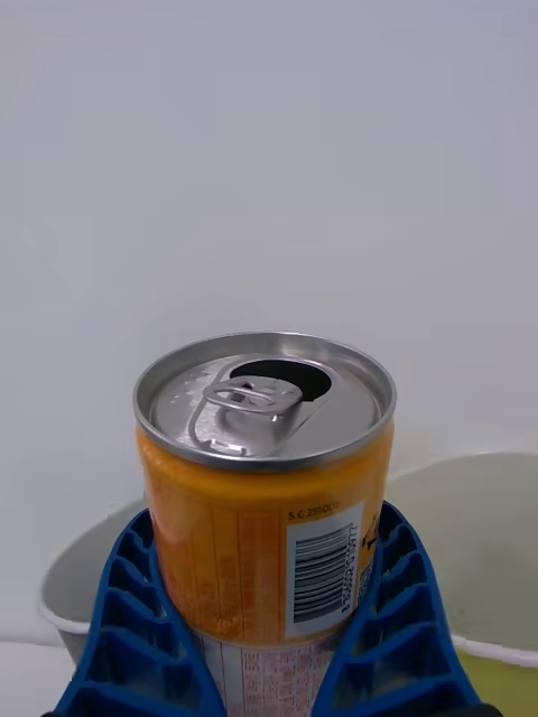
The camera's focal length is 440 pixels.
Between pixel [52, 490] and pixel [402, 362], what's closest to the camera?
Pixel [402, 362].
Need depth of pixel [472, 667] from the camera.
19.2 cm.
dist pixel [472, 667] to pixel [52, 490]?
48.4 cm.
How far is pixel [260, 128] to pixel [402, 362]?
23.3 cm.
